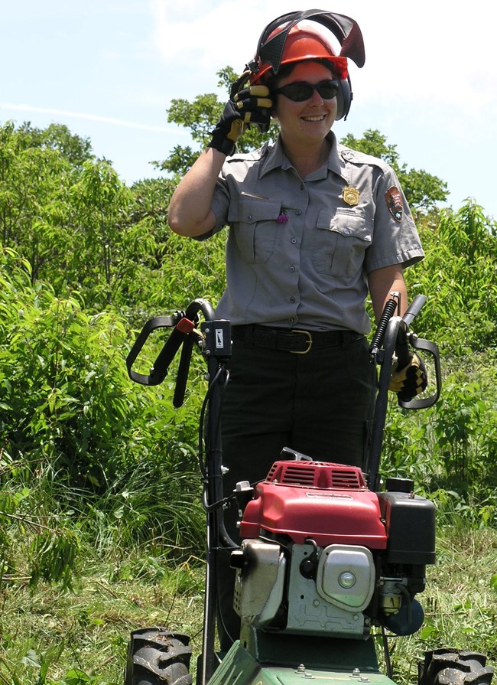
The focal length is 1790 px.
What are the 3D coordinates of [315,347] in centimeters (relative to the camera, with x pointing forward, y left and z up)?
(533, -20, -1)

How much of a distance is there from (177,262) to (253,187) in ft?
22.2

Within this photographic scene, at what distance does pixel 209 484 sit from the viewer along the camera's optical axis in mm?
4704

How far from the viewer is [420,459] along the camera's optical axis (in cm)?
1061

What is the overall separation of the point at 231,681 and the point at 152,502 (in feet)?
16.2

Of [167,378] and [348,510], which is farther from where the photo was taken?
[167,378]

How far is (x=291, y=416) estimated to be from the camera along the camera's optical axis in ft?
17.5

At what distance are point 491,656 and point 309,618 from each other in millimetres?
3006

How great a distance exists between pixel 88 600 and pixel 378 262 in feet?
8.01

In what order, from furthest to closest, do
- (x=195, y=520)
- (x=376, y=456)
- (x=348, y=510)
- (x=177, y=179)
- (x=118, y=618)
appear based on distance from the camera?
1. (x=177, y=179)
2. (x=195, y=520)
3. (x=118, y=618)
4. (x=376, y=456)
5. (x=348, y=510)

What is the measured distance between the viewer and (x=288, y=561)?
3772mm

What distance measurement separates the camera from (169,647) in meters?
5.21

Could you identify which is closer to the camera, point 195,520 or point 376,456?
point 376,456

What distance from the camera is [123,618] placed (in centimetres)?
706

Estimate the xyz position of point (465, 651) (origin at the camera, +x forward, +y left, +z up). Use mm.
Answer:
(5079, -615, -876)

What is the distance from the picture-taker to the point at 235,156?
5.75 metres

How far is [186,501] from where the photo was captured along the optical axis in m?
8.89

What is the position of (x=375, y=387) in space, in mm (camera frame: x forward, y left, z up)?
(5025, -355, -127)

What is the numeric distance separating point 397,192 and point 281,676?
2403 millimetres

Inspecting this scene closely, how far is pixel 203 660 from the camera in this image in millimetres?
4631

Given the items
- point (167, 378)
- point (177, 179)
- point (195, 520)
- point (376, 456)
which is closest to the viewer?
point (376, 456)

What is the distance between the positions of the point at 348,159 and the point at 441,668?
168cm

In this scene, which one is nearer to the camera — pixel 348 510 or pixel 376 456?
pixel 348 510
